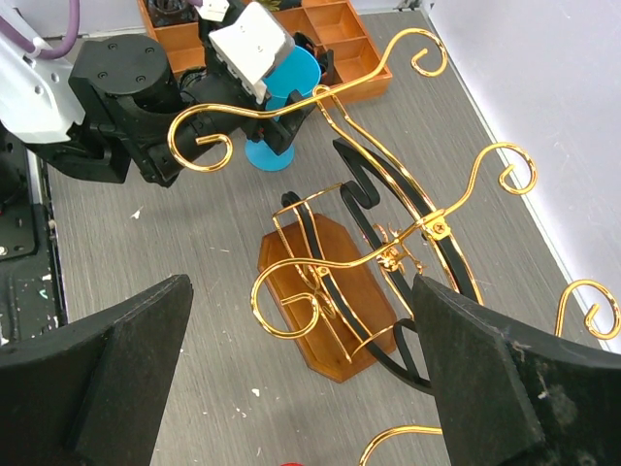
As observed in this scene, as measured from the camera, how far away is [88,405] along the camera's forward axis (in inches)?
3.17

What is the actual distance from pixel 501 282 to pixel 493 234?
78mm

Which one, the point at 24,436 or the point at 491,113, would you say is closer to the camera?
the point at 24,436

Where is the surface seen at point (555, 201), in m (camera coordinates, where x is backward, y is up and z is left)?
(-0.617, 0.059, -0.409)

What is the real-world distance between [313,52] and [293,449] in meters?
0.544

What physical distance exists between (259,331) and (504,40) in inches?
24.30

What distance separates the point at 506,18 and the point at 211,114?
22.06 inches

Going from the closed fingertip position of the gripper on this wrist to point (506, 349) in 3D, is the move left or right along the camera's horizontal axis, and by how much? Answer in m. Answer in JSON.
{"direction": "right", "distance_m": 0.045}

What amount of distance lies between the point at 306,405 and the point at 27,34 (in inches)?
17.61

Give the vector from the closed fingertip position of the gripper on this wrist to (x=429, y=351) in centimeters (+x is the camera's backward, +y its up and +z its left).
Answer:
(2.1, -2.1, -4.4)

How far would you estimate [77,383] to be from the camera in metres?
0.077

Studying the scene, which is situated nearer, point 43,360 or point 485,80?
point 43,360

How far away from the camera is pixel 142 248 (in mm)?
497

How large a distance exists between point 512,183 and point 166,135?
1.896 ft

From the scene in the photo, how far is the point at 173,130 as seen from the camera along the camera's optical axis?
284 mm

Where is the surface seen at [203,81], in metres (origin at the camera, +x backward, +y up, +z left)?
(-0.351, 0.144, 0.094)

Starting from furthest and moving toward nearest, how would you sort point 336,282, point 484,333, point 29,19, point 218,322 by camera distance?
point 29,19
point 336,282
point 218,322
point 484,333

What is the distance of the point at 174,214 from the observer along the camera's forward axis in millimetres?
521

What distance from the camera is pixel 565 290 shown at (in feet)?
1.884

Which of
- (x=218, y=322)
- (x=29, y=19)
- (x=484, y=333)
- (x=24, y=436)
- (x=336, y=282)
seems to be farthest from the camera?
(x=29, y=19)

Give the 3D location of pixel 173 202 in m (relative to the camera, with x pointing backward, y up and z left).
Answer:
(-0.526, 0.048, 0.183)

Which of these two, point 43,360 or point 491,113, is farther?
point 491,113

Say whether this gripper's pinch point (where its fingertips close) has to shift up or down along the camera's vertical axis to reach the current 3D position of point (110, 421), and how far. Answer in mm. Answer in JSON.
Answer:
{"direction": "down", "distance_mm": 26}

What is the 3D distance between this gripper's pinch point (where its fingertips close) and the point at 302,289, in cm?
35.7

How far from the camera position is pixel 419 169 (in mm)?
623

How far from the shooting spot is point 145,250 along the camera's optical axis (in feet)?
1.627

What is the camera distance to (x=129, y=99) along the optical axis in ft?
0.875
